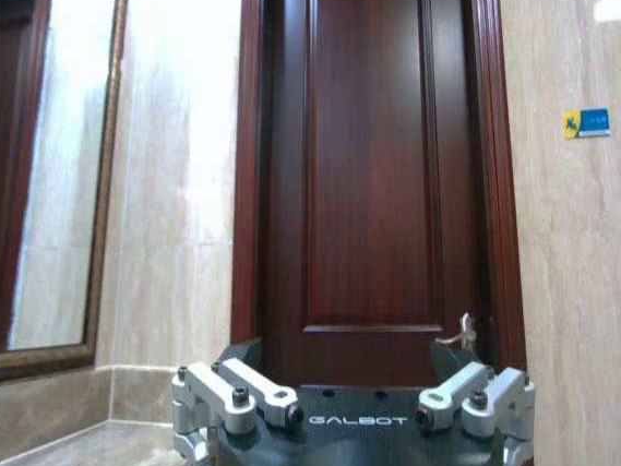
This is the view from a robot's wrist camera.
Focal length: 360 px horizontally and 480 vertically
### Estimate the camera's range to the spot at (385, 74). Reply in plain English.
Seen from the camera, the spot at (385, 74) lies at a depth of 125.9 cm.

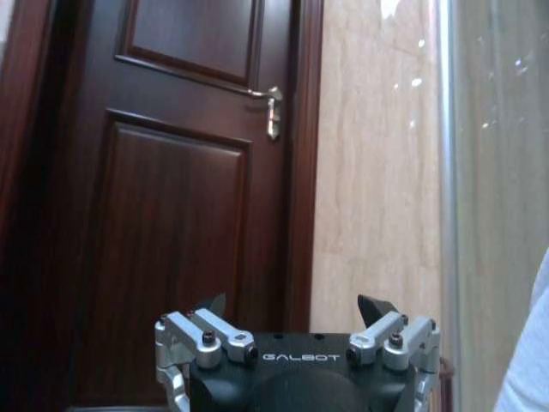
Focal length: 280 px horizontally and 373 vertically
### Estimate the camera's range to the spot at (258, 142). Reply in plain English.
Seen from the camera, the spot at (258, 142) lies at a depth of 97.7 cm.

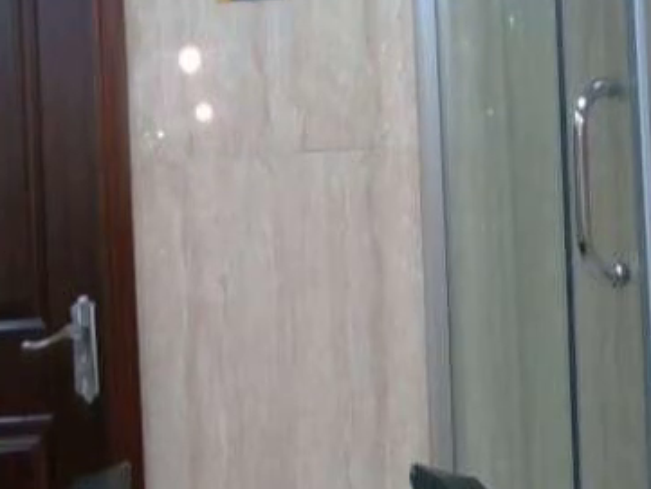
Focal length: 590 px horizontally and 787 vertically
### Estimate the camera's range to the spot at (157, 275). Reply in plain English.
Seen from the camera, the spot at (157, 275) lies at a depth of 102.7 cm.

